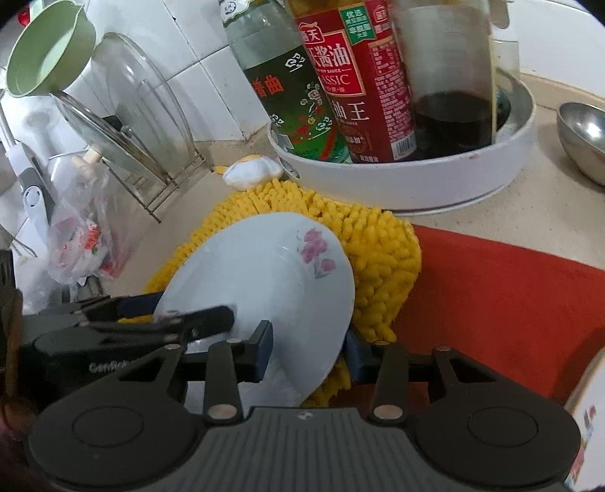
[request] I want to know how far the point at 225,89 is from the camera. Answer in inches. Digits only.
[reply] 11.4
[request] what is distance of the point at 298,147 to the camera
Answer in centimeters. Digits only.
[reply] 24.7
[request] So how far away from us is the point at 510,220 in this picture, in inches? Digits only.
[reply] 7.0
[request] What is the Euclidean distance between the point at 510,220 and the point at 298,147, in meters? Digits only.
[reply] 0.197
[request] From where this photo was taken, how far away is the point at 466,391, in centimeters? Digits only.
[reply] 5.9
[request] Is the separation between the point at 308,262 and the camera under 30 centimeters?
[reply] yep
